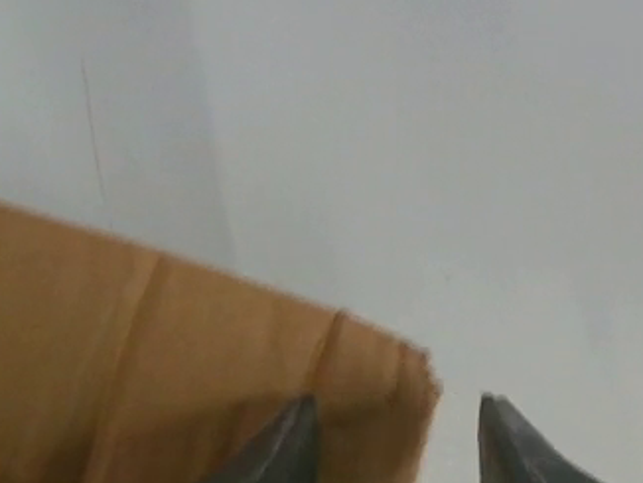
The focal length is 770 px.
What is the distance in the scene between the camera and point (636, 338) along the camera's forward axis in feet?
1.391

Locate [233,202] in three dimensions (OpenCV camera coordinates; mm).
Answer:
(-43, -19, 400)

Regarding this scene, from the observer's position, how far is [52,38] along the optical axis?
405 mm

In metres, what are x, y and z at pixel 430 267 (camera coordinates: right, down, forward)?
(0.059, 0.014, 0.411)

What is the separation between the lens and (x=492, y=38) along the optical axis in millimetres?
458

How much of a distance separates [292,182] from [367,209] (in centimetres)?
4.2

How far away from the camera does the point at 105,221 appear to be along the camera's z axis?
1.262ft

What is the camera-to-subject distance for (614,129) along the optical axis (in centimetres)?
45.9

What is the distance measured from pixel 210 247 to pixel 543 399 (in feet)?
0.633

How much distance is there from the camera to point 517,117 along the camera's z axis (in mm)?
447

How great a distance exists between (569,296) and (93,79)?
275 millimetres

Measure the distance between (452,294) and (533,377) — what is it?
63 mm

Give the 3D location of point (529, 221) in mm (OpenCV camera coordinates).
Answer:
(118, -11, 430)

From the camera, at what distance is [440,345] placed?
0.400m

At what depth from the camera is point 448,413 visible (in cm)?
39.0

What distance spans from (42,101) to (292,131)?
12.2cm

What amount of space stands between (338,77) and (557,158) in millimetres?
135

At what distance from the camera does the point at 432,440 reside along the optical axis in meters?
0.385
